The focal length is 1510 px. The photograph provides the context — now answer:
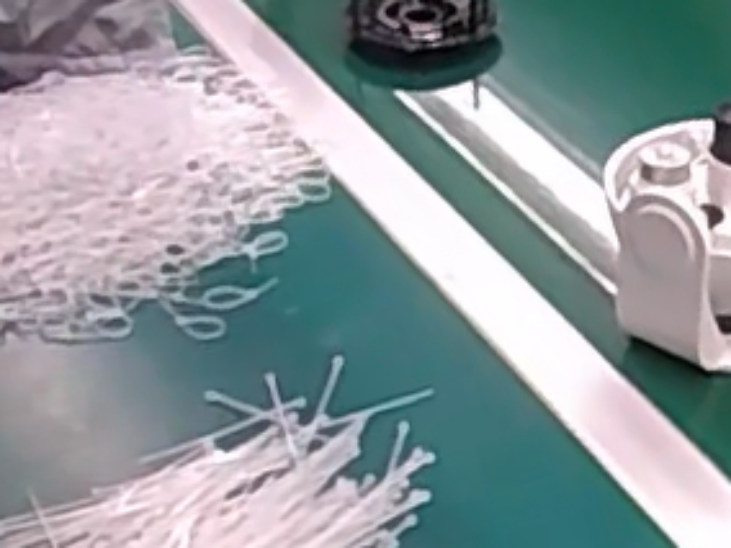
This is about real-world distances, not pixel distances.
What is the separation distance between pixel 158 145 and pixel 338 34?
212 millimetres

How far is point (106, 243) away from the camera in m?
0.788

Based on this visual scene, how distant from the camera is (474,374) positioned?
71.1 centimetres

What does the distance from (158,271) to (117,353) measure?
0.057 m

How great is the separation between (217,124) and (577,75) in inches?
19.94

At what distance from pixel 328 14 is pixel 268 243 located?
28.3 centimetres

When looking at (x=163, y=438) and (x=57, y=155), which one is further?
(x=57, y=155)

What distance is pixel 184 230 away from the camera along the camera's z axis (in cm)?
80.2

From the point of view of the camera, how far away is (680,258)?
65.7cm

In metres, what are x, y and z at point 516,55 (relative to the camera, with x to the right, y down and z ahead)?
(0.129, -0.187, 1.285)

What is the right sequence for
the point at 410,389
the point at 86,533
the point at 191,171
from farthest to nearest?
the point at 191,171
the point at 410,389
the point at 86,533

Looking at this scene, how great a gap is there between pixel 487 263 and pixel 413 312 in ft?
0.378

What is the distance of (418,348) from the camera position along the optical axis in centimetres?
72.1

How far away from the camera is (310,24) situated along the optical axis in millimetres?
1038

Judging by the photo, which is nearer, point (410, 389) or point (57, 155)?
point (410, 389)

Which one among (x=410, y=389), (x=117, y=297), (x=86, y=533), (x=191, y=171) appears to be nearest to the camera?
(x=86, y=533)

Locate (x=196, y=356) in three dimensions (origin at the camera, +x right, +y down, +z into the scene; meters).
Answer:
(-0.079, 0.040, 0.733)

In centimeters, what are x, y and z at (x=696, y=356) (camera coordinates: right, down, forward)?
(15.2, 3.8, 68.2)

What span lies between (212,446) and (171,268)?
14.1cm

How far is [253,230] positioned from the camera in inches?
31.80

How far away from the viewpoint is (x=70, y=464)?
672 mm

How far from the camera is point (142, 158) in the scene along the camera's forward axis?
0.843 meters
